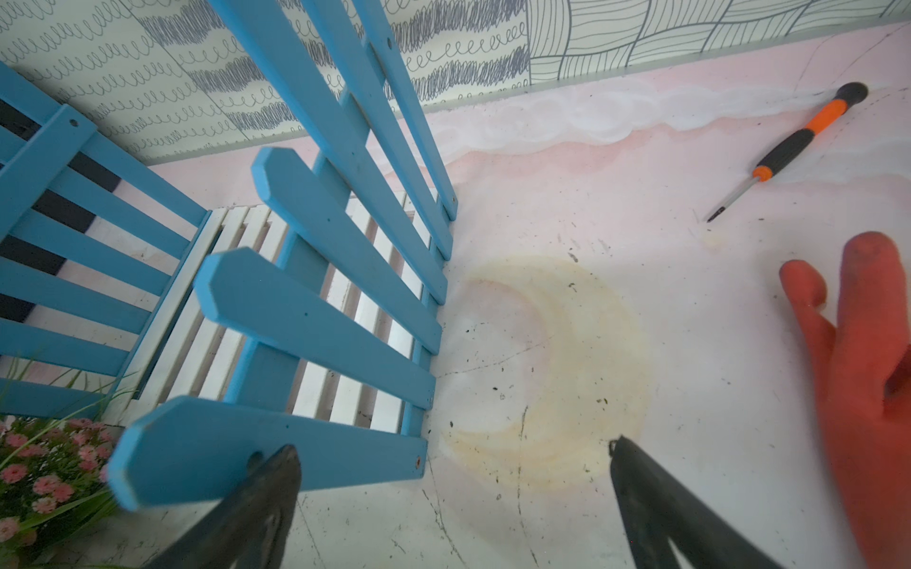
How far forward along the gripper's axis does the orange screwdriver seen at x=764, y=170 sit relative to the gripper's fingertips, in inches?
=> Along the tool axis, the orange screwdriver seen at x=764, y=170 sits beyond the tool tip by 6.6 inches.
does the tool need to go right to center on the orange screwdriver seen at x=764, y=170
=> yes
